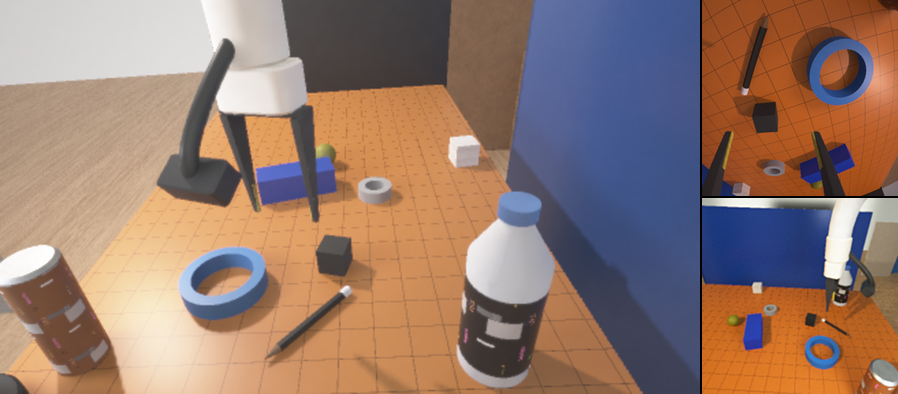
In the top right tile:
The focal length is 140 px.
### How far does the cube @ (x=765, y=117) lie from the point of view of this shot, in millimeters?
207 mm

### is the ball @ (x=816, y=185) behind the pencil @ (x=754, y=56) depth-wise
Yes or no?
yes

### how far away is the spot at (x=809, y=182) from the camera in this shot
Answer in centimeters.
32.9 cm

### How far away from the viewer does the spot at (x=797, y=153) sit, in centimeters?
31.9 cm

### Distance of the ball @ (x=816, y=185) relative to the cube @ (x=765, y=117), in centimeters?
29.2 cm

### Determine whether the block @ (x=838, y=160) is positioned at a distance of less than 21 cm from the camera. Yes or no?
no

